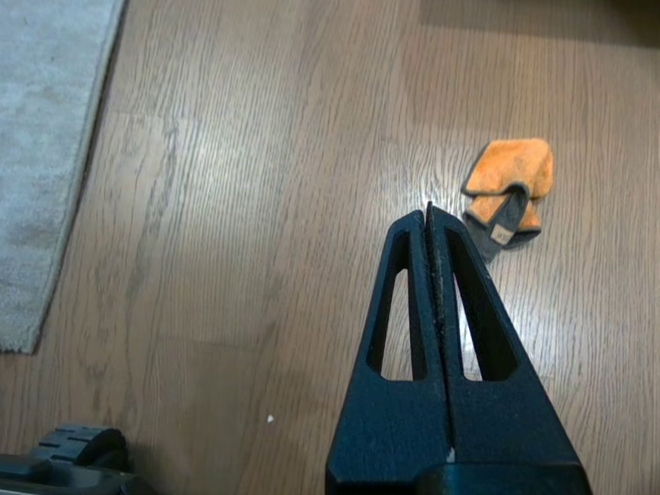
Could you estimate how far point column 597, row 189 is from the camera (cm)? 63.2 cm.
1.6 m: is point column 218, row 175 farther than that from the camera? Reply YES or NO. NO.
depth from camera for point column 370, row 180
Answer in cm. 66.3 cm.
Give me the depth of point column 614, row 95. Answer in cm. 65.8 cm.
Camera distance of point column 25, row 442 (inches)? 25.5 in.
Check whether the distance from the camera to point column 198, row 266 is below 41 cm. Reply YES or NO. NO.
